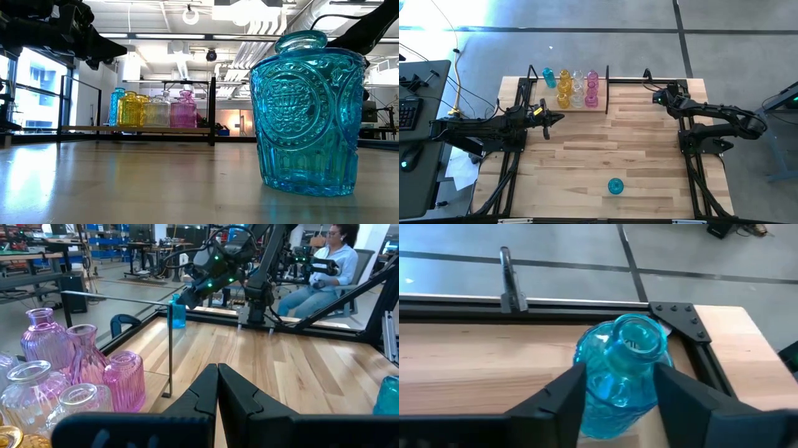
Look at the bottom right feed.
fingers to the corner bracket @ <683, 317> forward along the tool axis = 141 mm
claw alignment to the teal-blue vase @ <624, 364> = right by 1 mm and up by 6 mm
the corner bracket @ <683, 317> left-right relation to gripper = right
